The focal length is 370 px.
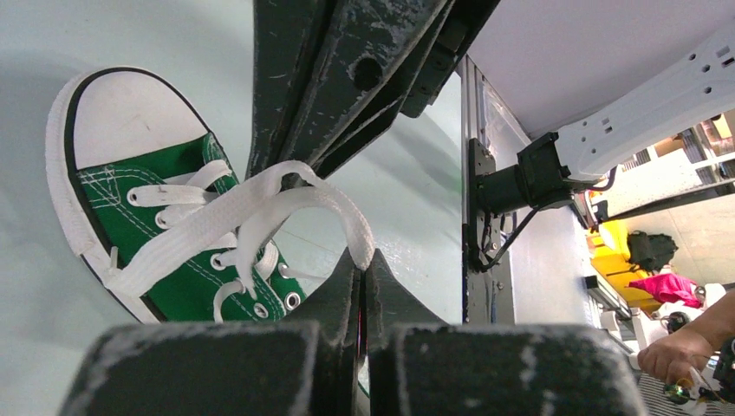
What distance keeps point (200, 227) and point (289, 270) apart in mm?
99

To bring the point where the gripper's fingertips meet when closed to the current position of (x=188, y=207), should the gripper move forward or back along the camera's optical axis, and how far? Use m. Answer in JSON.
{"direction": "forward", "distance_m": 0.039}

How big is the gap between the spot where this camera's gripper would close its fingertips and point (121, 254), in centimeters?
12.5

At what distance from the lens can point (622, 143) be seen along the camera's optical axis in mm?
387

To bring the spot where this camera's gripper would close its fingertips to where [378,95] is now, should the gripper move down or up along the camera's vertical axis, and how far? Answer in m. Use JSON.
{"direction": "up", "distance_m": 0.059}

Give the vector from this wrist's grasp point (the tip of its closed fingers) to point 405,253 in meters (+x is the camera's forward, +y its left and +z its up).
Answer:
(0.248, -0.040, -0.030)

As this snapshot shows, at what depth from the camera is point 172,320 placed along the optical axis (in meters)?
0.19

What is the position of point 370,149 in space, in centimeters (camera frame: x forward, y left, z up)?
(40.8, 0.0, 6.5)

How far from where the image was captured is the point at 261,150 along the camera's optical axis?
12.0cm

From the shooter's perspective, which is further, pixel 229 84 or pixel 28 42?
pixel 229 84

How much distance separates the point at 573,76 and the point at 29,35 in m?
0.80

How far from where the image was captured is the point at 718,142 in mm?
3485

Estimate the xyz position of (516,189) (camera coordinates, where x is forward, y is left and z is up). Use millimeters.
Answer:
(511, -200, 27)

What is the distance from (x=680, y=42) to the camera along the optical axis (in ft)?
2.12

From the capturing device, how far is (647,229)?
4.02 meters

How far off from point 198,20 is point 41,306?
22.9 cm

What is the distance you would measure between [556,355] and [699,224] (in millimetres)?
5070

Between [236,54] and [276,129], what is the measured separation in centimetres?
23.5

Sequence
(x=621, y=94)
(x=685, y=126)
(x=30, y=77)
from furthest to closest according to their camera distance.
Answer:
(x=621, y=94)
(x=685, y=126)
(x=30, y=77)

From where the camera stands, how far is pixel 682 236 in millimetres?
3909

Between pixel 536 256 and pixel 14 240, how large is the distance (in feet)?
2.25

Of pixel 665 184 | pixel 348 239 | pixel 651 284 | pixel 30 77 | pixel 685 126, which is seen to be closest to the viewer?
pixel 348 239

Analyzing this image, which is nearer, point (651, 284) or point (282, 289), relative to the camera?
point (282, 289)

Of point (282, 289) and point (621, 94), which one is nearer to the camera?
point (282, 289)

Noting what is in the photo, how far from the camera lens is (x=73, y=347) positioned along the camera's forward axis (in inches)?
7.12

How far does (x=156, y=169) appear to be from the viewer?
0.19m

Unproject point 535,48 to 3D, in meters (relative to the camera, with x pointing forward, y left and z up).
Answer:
(0.686, -0.306, 0.297)
